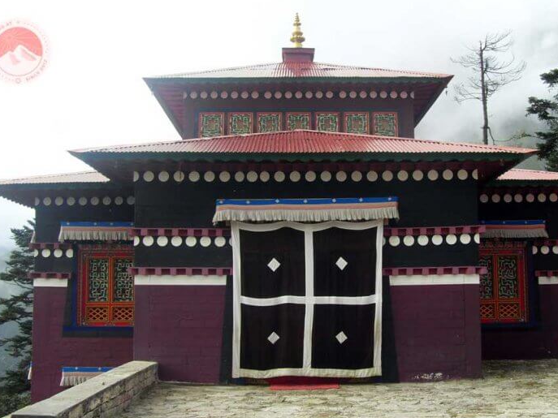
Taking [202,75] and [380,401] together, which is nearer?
[380,401]

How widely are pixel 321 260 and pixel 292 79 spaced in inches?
170

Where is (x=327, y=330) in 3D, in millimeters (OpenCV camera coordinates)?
(705, 1759, 8478)

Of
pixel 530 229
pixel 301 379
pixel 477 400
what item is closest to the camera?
pixel 477 400

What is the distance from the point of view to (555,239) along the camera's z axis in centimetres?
1104

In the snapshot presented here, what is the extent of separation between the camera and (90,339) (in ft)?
35.7

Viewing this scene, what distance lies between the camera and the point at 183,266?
341 inches

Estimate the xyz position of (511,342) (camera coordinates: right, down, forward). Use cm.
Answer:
(434, 249, 1085)

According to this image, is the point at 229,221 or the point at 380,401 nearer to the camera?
the point at 380,401

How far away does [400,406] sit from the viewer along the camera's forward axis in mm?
7002

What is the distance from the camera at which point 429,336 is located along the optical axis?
8506 mm

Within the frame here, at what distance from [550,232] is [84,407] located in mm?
9001

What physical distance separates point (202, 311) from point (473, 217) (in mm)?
4224

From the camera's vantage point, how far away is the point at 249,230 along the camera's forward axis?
8616 millimetres

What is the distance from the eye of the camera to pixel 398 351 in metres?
8.51

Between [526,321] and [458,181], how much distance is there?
12.8 feet

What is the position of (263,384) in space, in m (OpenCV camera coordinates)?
(-0.22, 2.52, 8.48)

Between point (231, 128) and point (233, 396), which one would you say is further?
point (231, 128)

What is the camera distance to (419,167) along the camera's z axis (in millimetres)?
8571

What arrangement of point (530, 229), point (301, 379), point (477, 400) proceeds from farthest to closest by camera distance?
point (530, 229)
point (301, 379)
point (477, 400)

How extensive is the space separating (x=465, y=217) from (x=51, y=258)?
761 cm

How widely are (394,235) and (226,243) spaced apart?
2.48m

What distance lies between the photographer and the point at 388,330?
28.0 feet
